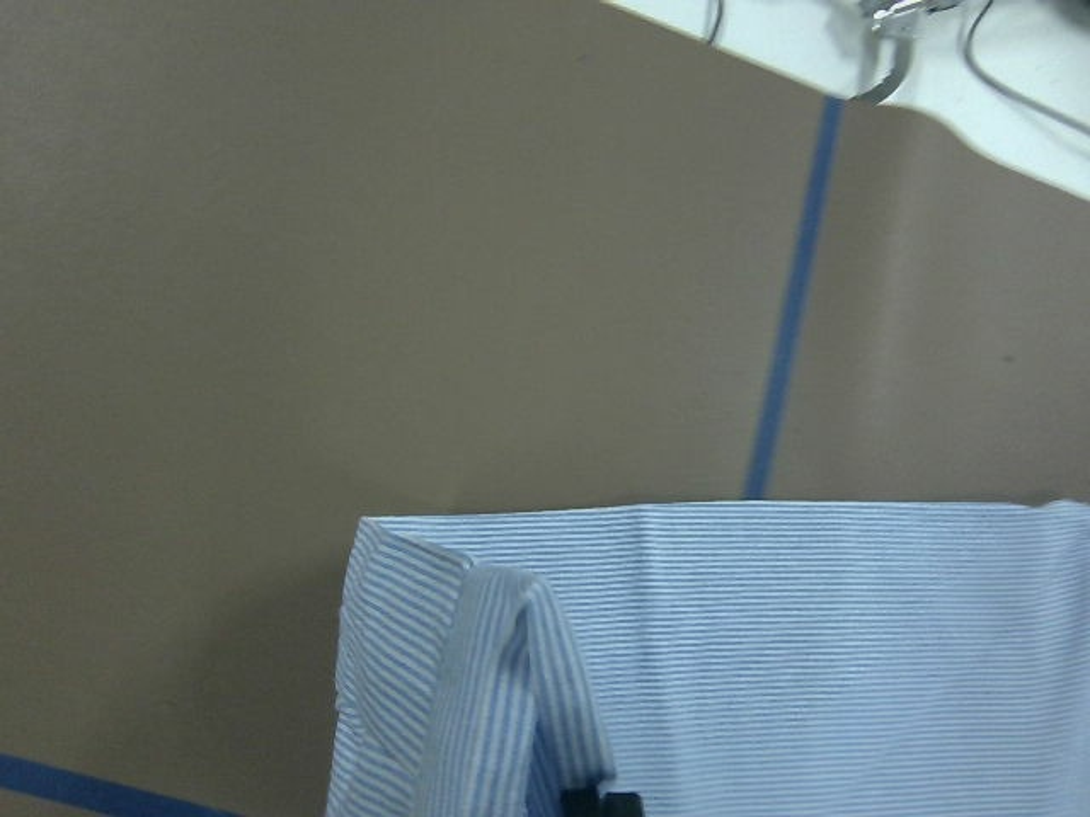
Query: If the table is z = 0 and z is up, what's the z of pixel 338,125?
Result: 0mm
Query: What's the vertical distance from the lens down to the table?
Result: 315mm
